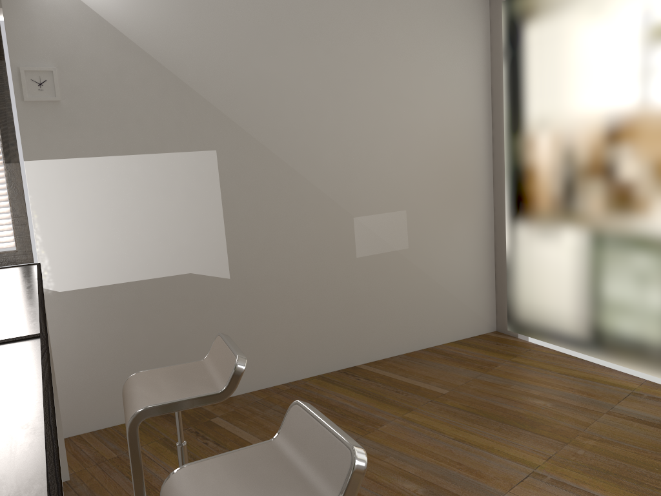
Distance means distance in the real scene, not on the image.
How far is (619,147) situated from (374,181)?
163cm

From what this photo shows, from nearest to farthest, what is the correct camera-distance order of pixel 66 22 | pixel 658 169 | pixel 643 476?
1. pixel 643 476
2. pixel 66 22
3. pixel 658 169

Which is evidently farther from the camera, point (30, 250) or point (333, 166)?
point (333, 166)

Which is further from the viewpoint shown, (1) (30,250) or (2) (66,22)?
(1) (30,250)

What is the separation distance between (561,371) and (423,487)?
1746 millimetres

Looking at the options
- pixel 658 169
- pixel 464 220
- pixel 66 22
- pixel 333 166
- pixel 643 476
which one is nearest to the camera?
pixel 643 476

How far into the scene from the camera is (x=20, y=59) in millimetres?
3118

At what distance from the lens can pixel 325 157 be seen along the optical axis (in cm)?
402

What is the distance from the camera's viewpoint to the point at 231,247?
3776 mm

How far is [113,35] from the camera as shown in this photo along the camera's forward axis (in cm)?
332

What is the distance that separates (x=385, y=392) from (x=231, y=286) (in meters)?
1.24

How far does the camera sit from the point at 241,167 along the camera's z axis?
12.3 ft

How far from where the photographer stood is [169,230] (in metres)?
3.58

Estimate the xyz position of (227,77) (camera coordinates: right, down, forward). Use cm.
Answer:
(-66, -109, 365)

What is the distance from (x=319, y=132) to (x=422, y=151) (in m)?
0.89

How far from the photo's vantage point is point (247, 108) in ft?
12.2

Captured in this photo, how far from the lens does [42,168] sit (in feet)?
10.6

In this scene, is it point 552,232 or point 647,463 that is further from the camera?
point 552,232

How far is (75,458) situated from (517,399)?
2.61 metres

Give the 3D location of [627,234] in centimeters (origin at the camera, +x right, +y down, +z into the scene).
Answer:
(192, -9, 370)

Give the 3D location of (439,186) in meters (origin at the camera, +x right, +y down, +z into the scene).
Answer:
(0.86, -0.48, 4.50)

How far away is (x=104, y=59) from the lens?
130 inches

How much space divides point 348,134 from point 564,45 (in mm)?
1601
